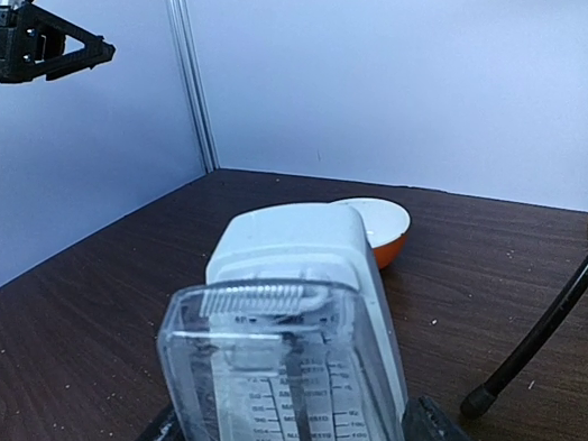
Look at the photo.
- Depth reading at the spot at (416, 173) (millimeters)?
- 591mm
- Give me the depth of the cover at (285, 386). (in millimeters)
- 66mm
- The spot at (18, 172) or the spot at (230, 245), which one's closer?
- the spot at (230, 245)
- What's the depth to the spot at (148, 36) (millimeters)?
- 709mm
